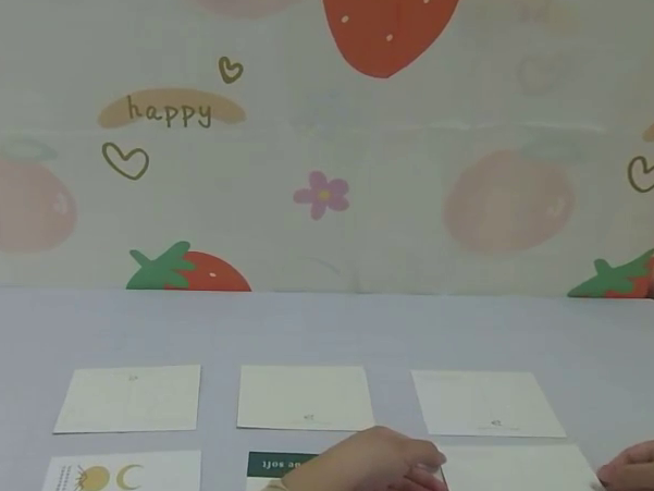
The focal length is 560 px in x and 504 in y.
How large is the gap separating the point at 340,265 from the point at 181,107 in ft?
1.035

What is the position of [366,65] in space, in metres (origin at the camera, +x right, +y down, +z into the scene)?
(0.042, -0.215, 0.597)

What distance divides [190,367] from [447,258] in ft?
1.211

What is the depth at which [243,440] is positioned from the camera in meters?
0.569

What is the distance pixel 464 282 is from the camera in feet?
2.592

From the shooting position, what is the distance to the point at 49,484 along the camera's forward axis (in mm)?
505

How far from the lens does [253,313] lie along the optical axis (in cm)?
75.5

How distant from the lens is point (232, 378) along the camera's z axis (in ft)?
2.096

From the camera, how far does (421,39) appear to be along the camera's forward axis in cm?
58.5

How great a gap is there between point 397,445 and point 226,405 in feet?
0.663

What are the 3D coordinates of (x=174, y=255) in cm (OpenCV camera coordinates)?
(-20.4, 1.5, 73.0)

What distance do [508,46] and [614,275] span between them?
0.389m

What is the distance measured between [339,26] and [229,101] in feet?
0.472

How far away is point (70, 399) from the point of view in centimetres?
59.3

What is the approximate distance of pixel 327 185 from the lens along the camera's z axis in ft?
2.275

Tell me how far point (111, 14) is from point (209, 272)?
0.375 meters

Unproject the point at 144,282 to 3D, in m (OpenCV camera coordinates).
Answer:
(-0.250, 0.057, 0.745)

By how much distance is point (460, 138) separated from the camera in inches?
26.07
